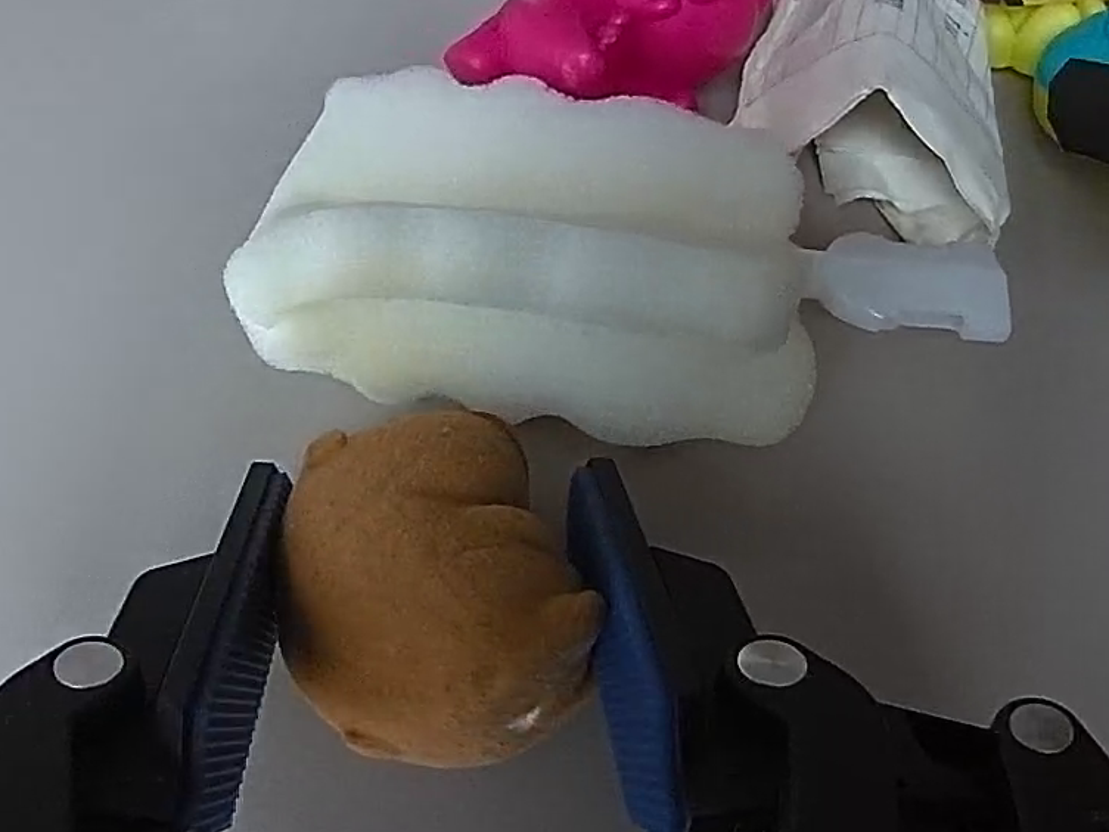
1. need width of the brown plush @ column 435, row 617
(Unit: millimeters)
33 mm
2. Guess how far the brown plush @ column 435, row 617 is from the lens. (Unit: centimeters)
9.0 cm
